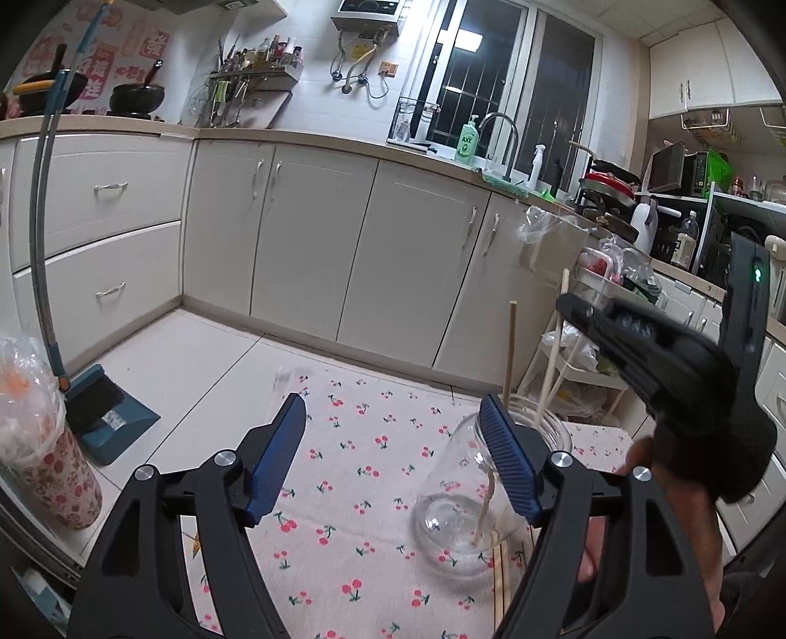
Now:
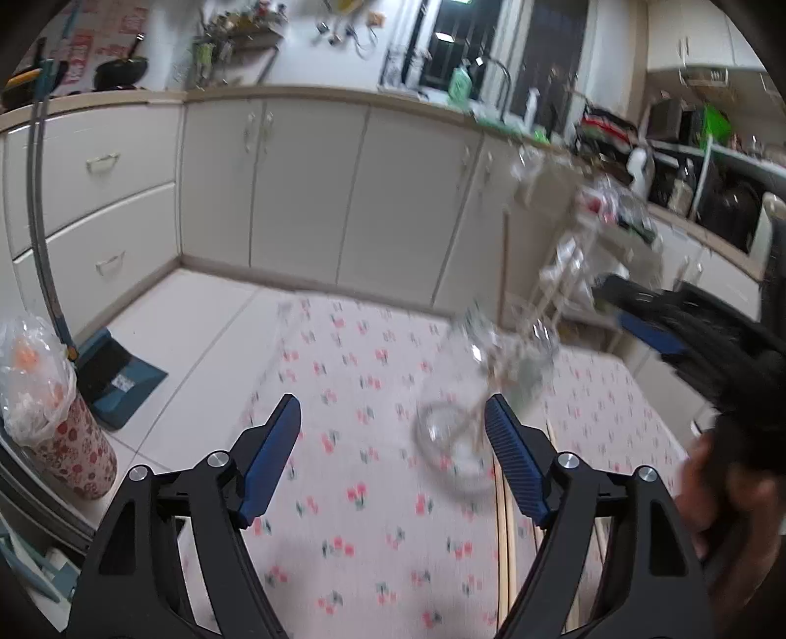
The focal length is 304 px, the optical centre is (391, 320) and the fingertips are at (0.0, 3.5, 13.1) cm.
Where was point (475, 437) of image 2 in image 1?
[475, 529]
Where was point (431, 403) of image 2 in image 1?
[431, 494]
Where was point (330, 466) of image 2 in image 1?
[324, 559]
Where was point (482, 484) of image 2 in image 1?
[480, 575]
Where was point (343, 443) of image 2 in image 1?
[338, 535]
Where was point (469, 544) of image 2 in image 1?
[464, 636]
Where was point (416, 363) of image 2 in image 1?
[416, 450]
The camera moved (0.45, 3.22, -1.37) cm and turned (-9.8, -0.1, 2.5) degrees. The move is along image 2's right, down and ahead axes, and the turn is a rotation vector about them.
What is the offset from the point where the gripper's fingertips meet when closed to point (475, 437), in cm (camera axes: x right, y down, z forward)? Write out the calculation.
Same point in image 1: (475, 529)
Lens distortion: too large to triangulate
Estimated depth ≈ 22.1 cm
Right of the camera ≈ 6.7 cm
Down from the camera ≈ 9.2 cm
From the fingertips = (right, down, depth) − fingertips = (6.7, 9.2, 22.1) − (0.0, 3.5, 13.1) = (6.7, 5.7, 9.0) cm
Is that point where the fingertips would close? no
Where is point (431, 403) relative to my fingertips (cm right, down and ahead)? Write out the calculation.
Same point in image 1: (431, 494)
Lens distortion: too large to triangulate
Estimated depth ≈ 26.0 cm
Right of the camera ≈ 3.6 cm
Down from the camera ≈ 7.3 cm
From the fingertips = (right, down, depth) − fingertips = (3.6, 7.3, 26.0) − (0.0, 3.5, 13.1) = (3.6, 3.8, 12.9) cm
Is that point where the fingertips would close? no
